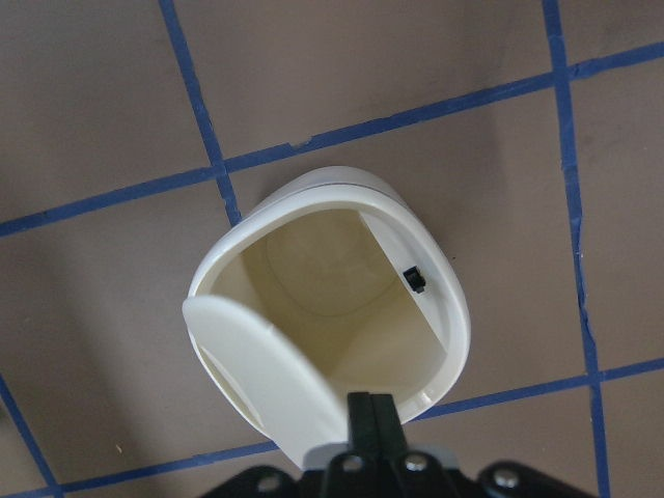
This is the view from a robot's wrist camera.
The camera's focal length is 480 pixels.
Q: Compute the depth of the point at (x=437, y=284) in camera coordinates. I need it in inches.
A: 8.9 inches.
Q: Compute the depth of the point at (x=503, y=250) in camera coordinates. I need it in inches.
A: 14.1 inches.
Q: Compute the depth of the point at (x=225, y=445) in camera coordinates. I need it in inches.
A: 16.3 inches.
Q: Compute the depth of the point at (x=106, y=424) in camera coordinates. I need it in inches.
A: 16.2 inches.
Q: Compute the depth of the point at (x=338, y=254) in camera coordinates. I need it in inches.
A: 14.1 inches.
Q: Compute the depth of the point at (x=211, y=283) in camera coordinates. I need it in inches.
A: 9.0 inches.
